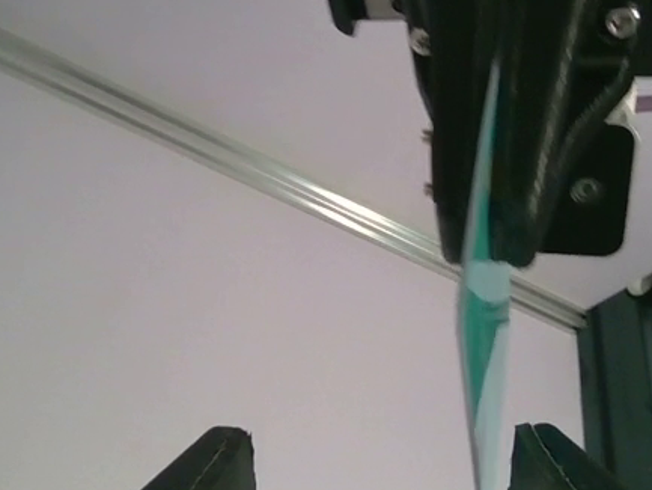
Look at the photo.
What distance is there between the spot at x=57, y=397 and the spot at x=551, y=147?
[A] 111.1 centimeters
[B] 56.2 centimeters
[B]
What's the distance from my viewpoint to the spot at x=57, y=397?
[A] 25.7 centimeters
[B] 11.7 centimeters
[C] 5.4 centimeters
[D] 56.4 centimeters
[D]
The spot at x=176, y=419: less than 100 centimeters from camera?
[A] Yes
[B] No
[A]
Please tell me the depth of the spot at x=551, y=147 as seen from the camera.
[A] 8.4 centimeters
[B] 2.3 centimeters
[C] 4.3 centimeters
[A]
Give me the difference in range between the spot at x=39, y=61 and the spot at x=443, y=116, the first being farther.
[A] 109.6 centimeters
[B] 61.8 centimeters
[B]
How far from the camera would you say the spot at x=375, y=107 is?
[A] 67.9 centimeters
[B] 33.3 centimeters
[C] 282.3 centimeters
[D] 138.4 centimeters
[A]
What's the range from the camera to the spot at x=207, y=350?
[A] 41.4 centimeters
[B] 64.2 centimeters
[B]
